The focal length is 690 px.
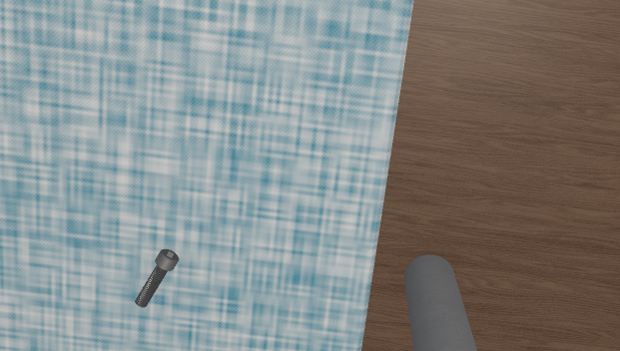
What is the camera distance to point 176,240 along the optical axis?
31.9 cm

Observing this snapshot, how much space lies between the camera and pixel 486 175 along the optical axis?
115.7 centimetres

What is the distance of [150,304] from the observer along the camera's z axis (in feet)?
1.082

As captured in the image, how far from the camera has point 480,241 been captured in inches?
47.04

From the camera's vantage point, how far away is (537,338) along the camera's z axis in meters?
1.244

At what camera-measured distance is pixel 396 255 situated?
1.214m

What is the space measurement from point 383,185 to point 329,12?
0.079m

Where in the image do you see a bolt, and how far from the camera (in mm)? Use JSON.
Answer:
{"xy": [157, 275], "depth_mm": 317}

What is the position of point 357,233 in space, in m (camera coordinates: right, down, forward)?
(0.022, 0.026, 0.312)

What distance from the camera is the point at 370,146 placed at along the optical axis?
29.9cm

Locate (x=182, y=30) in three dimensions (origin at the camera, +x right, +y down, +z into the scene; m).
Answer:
(-0.053, -0.060, 0.290)

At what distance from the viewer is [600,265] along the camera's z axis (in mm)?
1193

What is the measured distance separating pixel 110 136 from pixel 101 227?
0.044 m
